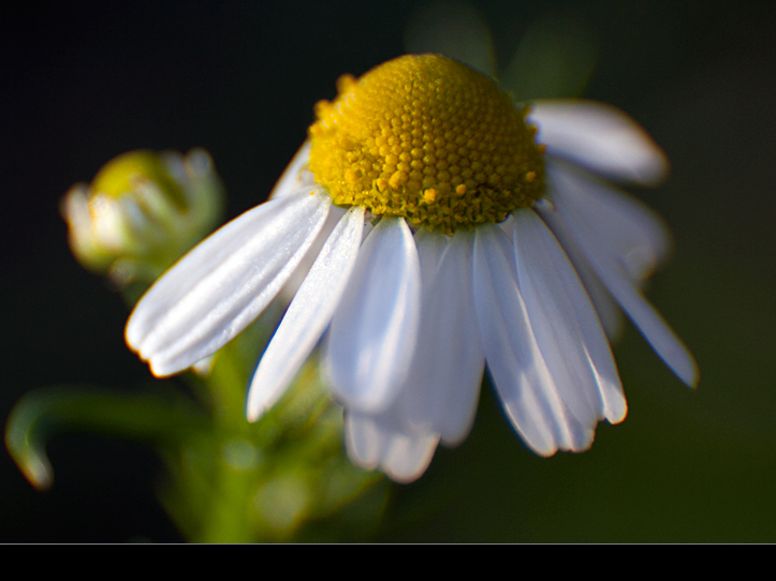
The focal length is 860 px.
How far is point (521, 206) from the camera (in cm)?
3.1
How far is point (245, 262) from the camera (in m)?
0.030
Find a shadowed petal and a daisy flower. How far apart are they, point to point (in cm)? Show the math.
Shadowed petal: pixel (444, 341), depth ≈ 2.8 cm
Daisy flower: pixel (435, 265), depth ≈ 2.9 cm
Gap across the image ≈ 0.2 cm
Depth gap = 2.9 − 2.8 = 0.1 cm
Straight-line distance = √(gap across the image² + depth gap²) = √(0.2² + 0.1²) = 0.2 cm
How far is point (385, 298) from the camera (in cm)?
2.7
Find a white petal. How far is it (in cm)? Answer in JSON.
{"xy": [514, 348], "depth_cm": 2.8}
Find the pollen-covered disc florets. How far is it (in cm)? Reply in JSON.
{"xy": [426, 145], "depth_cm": 3.0}
